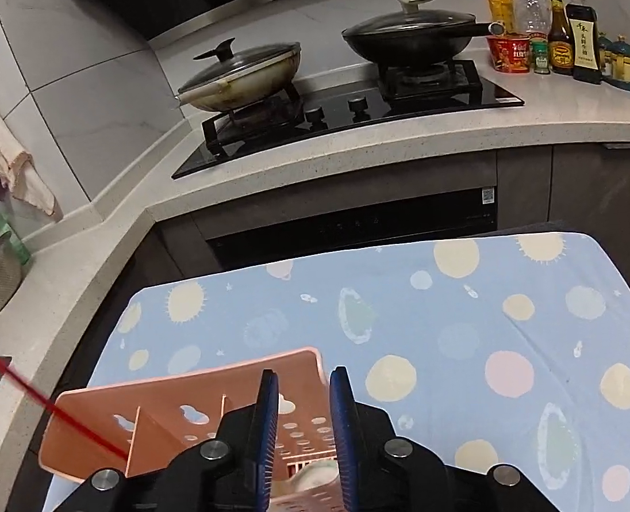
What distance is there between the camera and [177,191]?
2.189ft

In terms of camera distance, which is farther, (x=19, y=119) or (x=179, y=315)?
(x=19, y=119)

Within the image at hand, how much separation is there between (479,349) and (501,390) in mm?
48

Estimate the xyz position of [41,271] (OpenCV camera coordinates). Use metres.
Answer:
(-0.610, 0.018, 0.627)

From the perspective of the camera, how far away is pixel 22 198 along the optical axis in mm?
637

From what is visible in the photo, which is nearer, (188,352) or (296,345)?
(296,345)

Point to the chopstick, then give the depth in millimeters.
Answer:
[41,396], 166 millimeters

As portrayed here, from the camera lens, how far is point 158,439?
196mm

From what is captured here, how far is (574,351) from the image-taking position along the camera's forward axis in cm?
25.5

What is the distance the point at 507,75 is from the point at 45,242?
4.249 ft

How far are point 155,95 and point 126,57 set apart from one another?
0.564ft

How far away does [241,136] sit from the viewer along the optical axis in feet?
2.616

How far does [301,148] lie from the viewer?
63.8cm

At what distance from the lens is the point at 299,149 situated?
0.634 meters

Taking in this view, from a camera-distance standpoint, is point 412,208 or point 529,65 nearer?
point 412,208

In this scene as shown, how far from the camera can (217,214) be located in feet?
2.225

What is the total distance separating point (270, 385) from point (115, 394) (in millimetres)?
142

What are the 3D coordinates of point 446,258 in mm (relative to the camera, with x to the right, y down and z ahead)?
(146, 0, 378)
